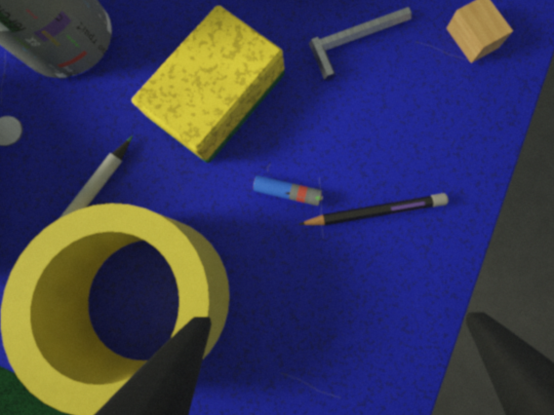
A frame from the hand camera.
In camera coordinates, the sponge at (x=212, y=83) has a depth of 8.9 in.
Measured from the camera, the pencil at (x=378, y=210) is 8.8 in away.
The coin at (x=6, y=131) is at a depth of 10.3 in.
